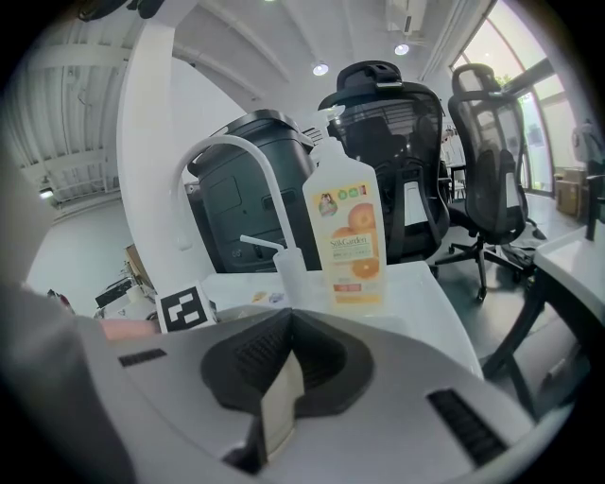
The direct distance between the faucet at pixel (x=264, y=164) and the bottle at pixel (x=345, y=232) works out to 6.4 inches.
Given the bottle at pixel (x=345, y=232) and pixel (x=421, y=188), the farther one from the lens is pixel (x=421, y=188).
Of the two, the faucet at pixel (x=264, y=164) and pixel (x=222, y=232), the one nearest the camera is the faucet at pixel (x=264, y=164).
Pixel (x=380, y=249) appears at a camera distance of 6.8 inches.
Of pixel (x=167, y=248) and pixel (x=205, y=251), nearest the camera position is pixel (x=167, y=248).
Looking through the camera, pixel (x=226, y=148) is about 18.3 inches away.
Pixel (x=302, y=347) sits 3.5 inches from the camera.
